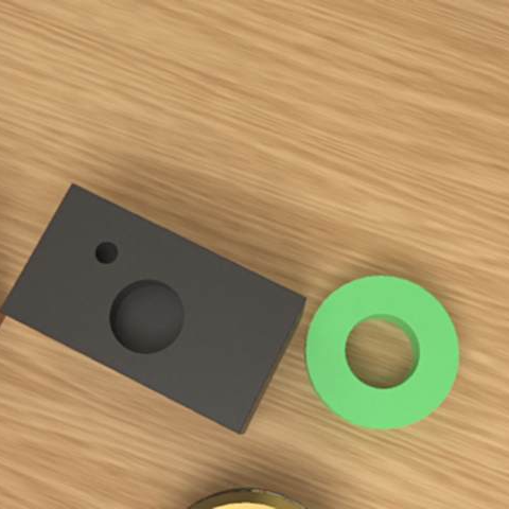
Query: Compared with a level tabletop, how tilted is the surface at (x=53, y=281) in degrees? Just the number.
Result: 0
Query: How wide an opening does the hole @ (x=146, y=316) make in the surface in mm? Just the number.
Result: 28
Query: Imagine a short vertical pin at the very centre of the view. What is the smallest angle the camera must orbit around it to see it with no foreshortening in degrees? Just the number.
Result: 78
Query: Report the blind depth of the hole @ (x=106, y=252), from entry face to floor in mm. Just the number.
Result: 11
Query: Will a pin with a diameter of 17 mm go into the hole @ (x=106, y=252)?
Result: no
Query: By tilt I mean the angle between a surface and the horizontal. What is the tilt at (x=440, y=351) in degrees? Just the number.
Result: 0
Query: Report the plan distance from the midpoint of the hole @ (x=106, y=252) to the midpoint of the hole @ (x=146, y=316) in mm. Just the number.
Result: 29
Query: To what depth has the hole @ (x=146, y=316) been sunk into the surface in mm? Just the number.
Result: 14
